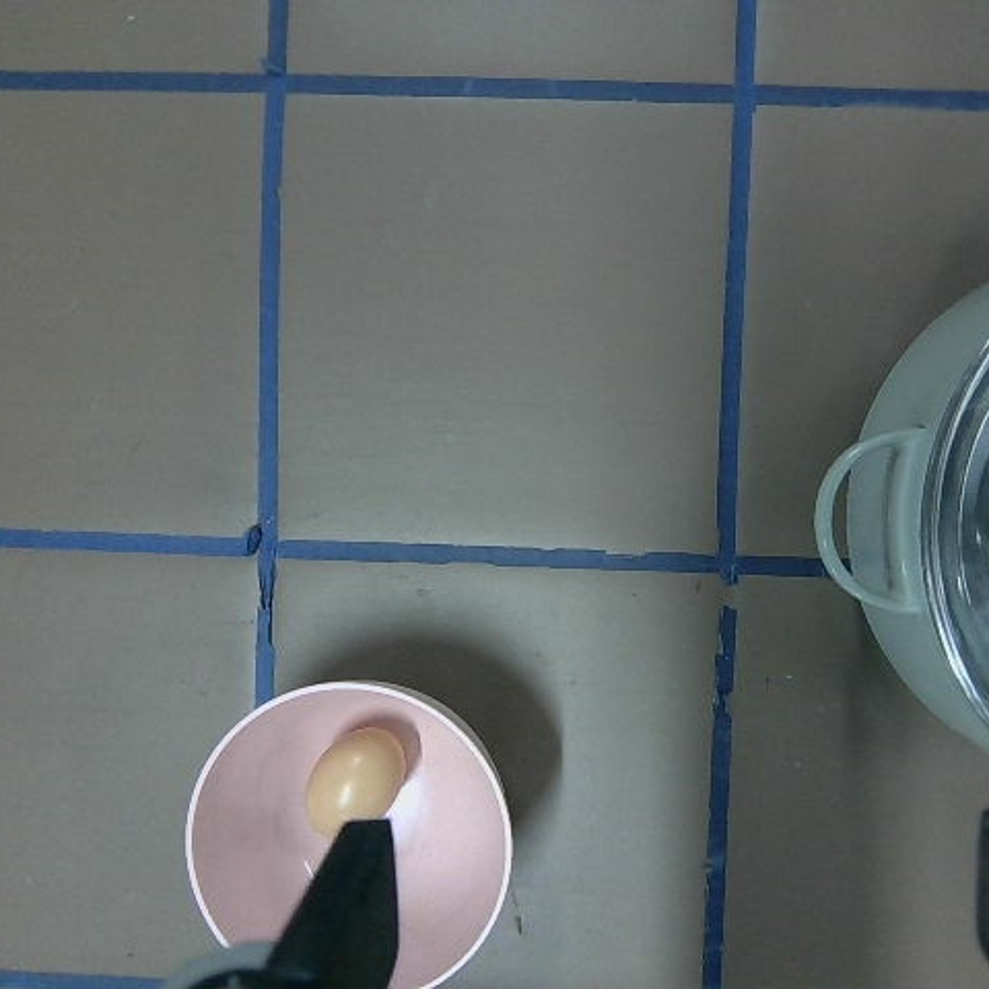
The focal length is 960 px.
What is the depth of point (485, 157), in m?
0.489
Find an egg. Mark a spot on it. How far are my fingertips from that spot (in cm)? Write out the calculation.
Where the fingertips would meet: at (679, 840), depth ≈ 16.0 cm
Egg: at (355, 783), depth ≈ 46.1 cm
Ahead = object depth - fingertip depth = 46.1 - 16.0 = 30.1 cm
Right of the fingertips ≈ -13.3 cm
Down from the fingertips ≈ 8.0 cm
Total distance = sqrt(ahead^2 + right^2 + down^2) = sqrt(30.1^2 + (-13.3)^2 + 8.0^2) = 33.9 cm
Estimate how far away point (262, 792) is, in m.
0.471
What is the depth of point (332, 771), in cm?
46.3
